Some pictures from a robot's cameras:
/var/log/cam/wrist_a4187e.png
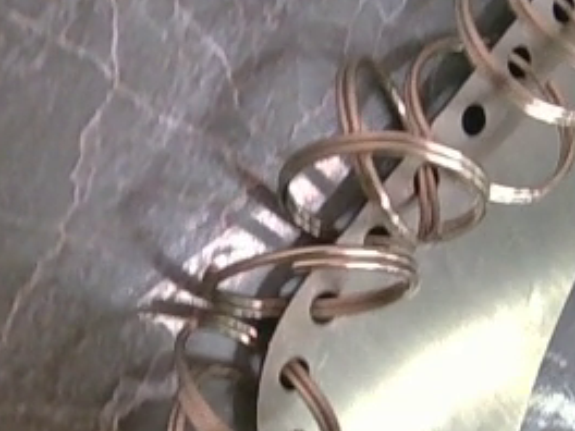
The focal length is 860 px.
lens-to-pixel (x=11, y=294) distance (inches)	3.3
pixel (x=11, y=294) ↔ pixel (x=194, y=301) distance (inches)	0.8
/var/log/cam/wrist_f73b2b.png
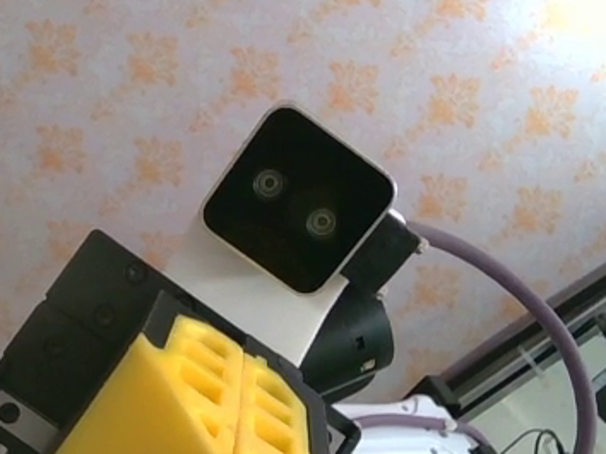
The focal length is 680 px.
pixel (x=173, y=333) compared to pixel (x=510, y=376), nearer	pixel (x=173, y=333)
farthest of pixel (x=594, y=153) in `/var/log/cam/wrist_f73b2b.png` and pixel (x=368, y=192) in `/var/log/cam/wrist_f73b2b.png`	pixel (x=594, y=153) in `/var/log/cam/wrist_f73b2b.png`
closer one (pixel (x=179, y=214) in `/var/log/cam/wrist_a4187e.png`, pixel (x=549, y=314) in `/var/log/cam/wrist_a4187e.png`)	pixel (x=179, y=214) in `/var/log/cam/wrist_a4187e.png`
